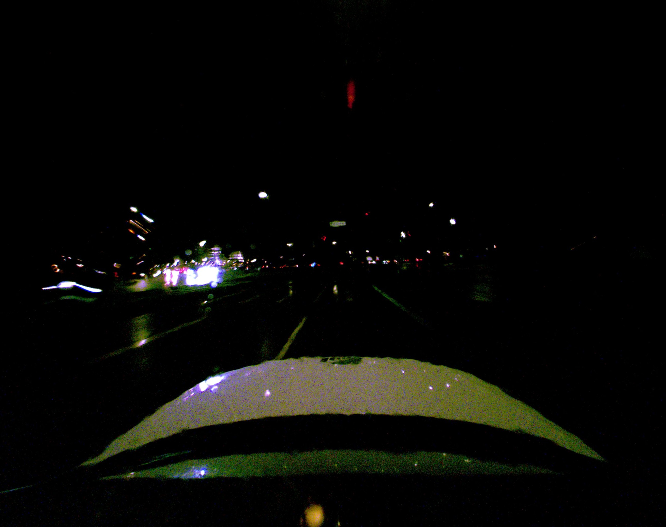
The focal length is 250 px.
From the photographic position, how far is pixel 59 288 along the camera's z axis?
59.3ft

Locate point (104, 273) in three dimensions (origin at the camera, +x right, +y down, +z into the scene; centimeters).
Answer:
(-2406, 114, 2575)

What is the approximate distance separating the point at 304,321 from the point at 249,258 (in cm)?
1825

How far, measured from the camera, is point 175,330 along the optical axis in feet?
19.8

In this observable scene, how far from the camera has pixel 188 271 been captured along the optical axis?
4430cm

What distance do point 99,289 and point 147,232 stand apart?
26.6ft

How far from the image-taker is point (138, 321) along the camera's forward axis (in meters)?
7.05

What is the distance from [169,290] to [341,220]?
16469 mm

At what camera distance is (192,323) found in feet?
22.1

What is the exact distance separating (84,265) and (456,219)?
231 feet

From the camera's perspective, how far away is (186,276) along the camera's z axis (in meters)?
43.9

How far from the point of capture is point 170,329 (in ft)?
19.8

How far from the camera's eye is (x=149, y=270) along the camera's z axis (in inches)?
1535

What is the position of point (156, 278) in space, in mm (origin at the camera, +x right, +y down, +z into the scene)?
(-28648, 2586, 39483)

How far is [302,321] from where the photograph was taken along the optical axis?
6.75 meters

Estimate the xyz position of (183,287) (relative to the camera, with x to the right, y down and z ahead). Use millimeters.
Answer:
(-10561, 1723, 17041)
